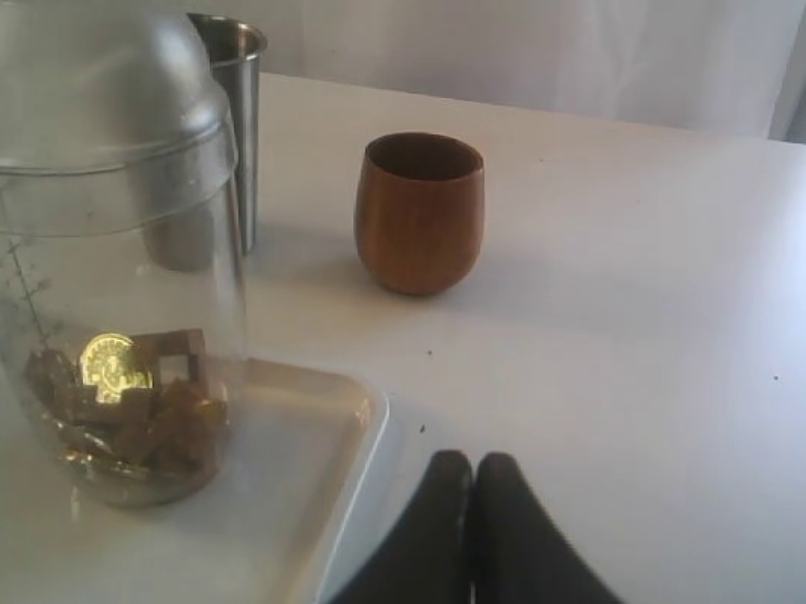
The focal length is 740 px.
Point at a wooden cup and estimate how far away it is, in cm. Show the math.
Pixel: (420, 212)
Endpoints: (418, 133), (418, 295)
Span in pixels = 295 - 133 = 162 px
Real span ~ 9.4 cm
Depth = focal length * real span / span in pixels = 740 * 9.4 / 162 = 42.9 cm
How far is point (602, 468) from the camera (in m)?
0.340
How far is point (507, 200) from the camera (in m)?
0.561
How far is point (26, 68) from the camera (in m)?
0.201
